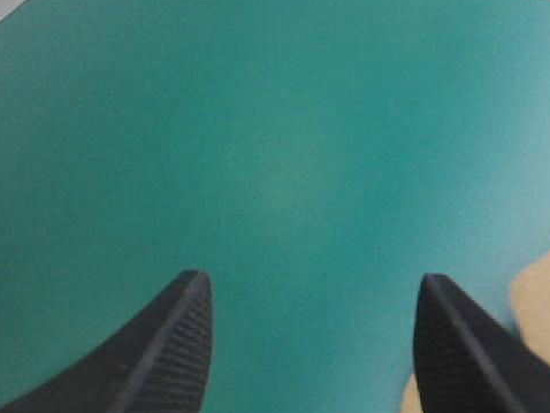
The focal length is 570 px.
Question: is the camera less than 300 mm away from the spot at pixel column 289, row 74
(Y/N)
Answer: N

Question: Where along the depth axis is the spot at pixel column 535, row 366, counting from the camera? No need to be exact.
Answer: It's about 8 cm away.

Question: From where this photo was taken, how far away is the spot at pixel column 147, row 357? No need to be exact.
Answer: It's 9 cm away.

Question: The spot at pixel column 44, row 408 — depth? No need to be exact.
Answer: It's about 7 cm away.

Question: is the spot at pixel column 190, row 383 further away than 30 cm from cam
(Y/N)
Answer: N

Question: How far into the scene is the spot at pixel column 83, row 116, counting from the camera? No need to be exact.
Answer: Approximately 63 cm.

